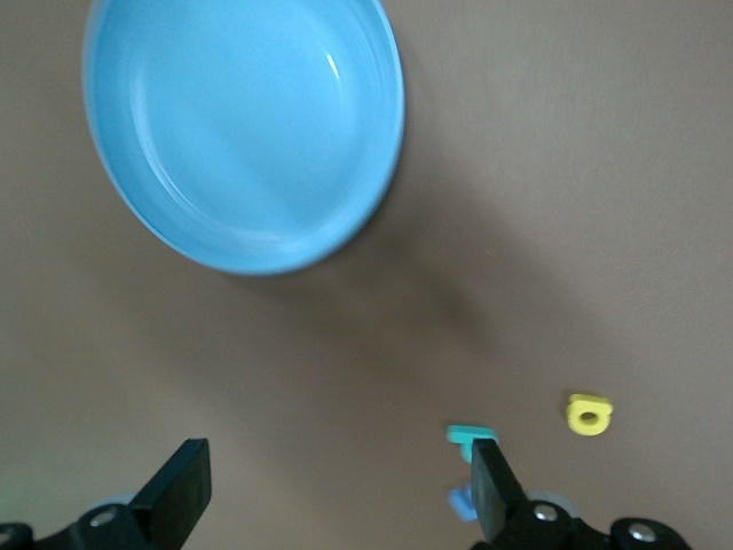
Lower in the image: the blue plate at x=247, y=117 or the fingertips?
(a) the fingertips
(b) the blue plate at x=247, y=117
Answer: (a) the fingertips
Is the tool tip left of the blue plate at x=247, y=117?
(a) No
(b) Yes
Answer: (a) No
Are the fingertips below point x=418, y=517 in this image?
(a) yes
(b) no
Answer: (b) no
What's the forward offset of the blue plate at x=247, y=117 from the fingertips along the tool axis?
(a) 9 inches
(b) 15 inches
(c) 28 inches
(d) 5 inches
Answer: (d) 5 inches
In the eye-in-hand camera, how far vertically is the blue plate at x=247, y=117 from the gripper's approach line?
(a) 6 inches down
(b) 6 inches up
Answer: (b) 6 inches up
